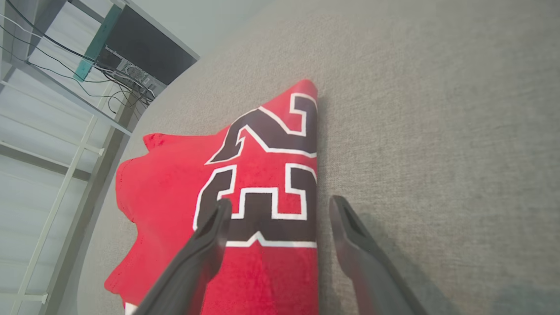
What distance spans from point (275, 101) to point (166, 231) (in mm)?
113

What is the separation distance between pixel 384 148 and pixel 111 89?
2.356 metres

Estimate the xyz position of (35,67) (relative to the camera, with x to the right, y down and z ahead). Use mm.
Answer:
(-1177, -437, 1155)

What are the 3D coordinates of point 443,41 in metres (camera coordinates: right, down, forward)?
(0.084, -0.059, 0.130)

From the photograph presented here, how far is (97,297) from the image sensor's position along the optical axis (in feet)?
1.064

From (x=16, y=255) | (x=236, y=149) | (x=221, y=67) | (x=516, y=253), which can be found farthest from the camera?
(x=16, y=255)

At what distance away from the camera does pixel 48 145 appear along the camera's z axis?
5.549 ft

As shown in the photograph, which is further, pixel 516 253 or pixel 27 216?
pixel 27 216

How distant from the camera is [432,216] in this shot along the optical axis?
0.323 ft

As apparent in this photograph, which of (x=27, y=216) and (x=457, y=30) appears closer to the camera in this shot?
(x=457, y=30)

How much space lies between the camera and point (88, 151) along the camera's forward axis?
1.850 metres

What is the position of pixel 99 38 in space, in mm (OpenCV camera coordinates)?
(-837, -551, 1151)

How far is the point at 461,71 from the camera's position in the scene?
0.117m

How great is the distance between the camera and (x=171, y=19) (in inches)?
28.56

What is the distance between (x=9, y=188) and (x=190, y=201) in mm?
2211

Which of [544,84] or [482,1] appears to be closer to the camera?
[544,84]

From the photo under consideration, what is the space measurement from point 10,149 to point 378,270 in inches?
93.07

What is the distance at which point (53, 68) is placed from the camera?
1.716 m

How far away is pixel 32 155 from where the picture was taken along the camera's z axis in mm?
1619

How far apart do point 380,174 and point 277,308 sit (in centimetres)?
8.0

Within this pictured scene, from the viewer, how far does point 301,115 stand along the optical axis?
0.466ft

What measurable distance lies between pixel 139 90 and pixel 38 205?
1181 millimetres

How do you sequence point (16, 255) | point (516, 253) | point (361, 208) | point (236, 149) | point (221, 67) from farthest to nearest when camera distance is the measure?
point (16, 255) → point (221, 67) → point (236, 149) → point (361, 208) → point (516, 253)
